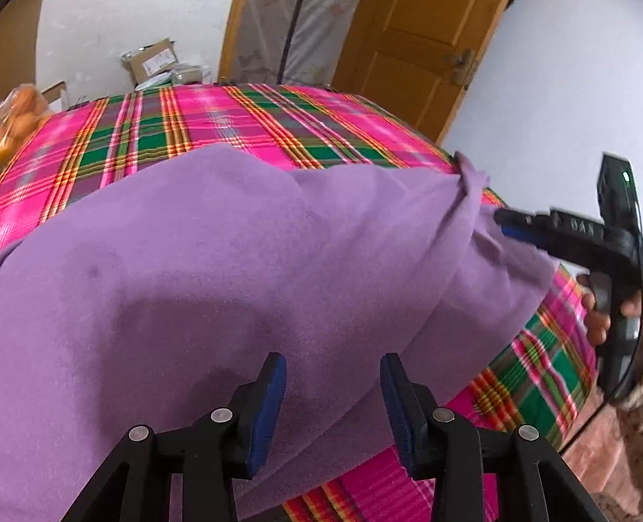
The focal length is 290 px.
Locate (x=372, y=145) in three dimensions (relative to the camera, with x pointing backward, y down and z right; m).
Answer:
(-0.391, -0.169, 0.072)

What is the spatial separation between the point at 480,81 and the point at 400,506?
5.142ft

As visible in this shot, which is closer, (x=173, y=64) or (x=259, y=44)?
(x=173, y=64)

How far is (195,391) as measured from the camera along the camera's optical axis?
11.2 centimetres

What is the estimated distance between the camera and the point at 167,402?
0.10m

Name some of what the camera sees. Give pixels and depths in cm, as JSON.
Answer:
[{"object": "plaid-covered bed", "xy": [263, 119], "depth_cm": 37.6}]

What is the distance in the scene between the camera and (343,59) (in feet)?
5.12

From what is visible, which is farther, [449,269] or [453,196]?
[453,196]

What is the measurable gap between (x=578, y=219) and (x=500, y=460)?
0.21 meters

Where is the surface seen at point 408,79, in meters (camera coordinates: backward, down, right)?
(-1.155, -0.899, 0.404)

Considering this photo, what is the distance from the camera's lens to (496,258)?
25.2 cm

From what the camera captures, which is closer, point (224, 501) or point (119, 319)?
point (224, 501)

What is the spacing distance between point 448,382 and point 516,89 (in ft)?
4.58

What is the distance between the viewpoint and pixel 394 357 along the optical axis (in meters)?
0.10

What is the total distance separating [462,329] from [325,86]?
2.03m

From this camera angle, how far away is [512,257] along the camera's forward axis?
262 mm

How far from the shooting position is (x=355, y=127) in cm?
43.6

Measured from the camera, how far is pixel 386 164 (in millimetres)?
350
